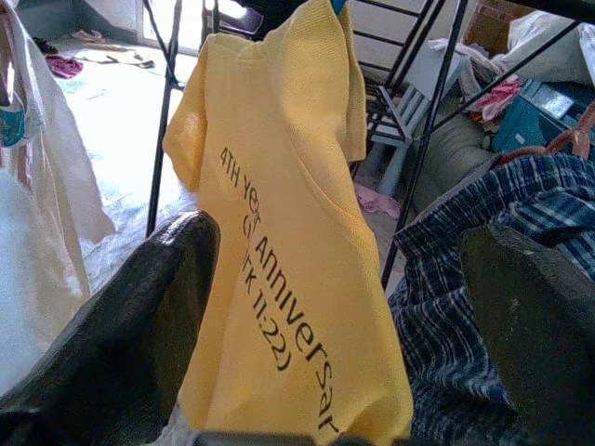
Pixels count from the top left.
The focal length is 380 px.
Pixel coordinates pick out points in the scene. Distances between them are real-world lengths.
The direct distance between the spot at [110, 309] and the spot at [548, 198] works out to 26.1 cm.
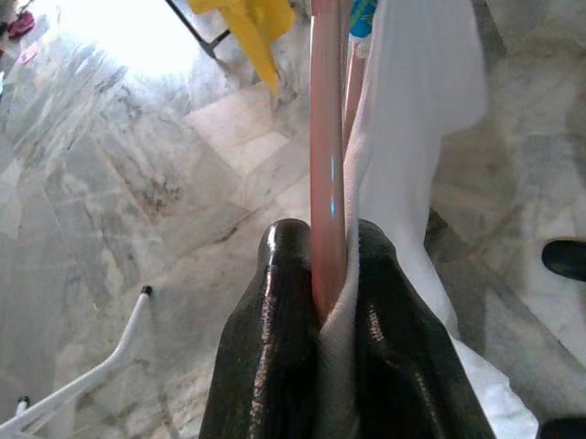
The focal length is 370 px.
The direct distance between the spot at [566, 292] and the spot at [118, 381] works out to 106.6 cm.
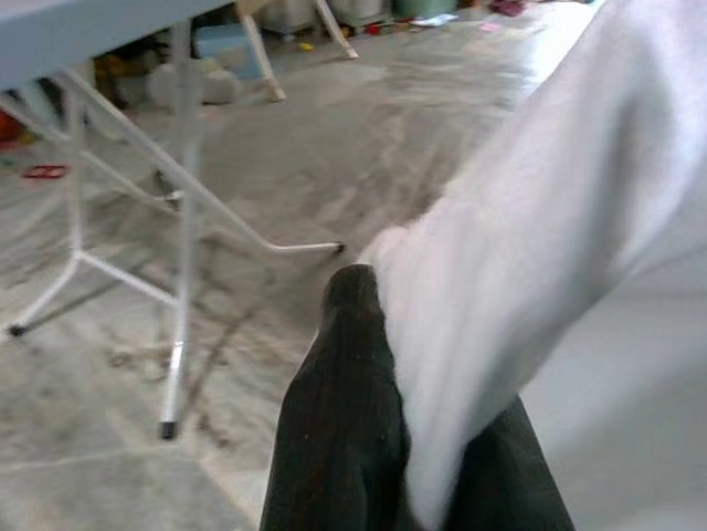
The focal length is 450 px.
The direct distance between the spot at [139, 387] and the spot at [101, 444] works out to 11.8 cm.
